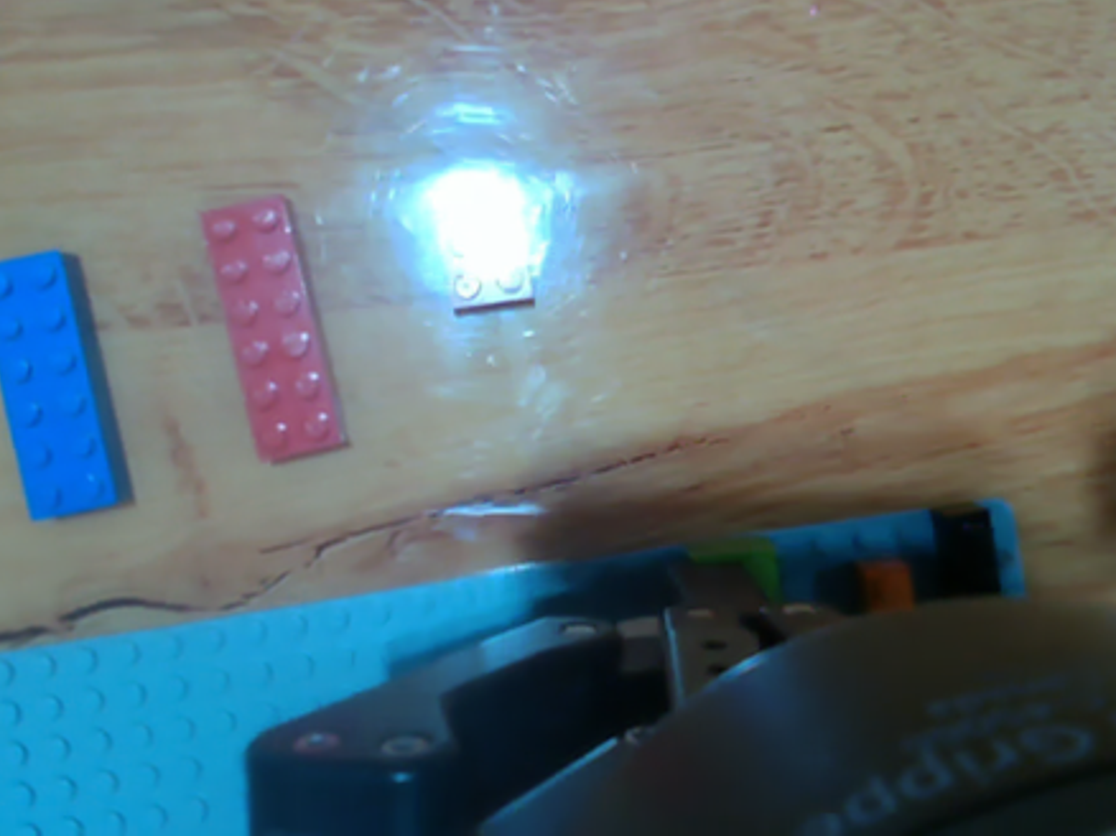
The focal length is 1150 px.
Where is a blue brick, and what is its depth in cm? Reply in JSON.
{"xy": [44, 388], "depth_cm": 21.4}
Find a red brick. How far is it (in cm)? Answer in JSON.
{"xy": [273, 330], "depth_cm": 21.7}
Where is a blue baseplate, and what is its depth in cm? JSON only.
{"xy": [34, 709], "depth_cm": 21.7}
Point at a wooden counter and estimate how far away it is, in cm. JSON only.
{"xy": [923, 223], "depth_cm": 22.7}
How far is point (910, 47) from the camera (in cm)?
22.6
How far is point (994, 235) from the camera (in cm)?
22.7
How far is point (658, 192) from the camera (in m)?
0.23
